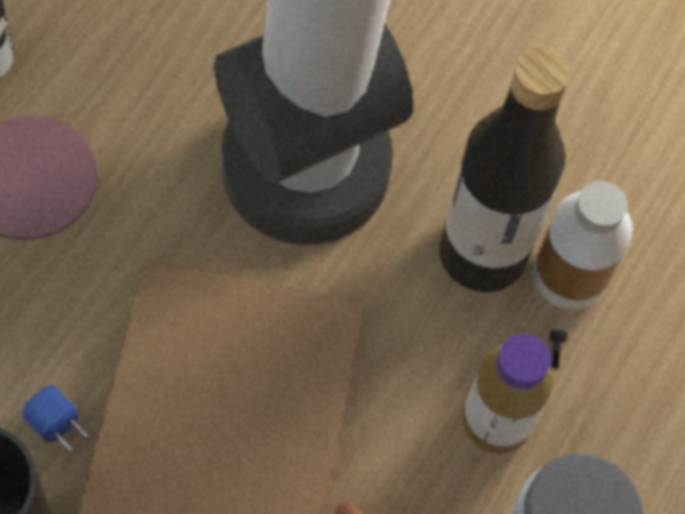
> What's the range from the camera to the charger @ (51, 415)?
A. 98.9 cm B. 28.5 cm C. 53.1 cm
A
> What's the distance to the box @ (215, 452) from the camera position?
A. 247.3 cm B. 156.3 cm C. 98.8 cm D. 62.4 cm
C
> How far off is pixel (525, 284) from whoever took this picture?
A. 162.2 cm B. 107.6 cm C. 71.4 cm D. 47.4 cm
B
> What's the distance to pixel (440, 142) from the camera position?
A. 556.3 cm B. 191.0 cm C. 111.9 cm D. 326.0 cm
C
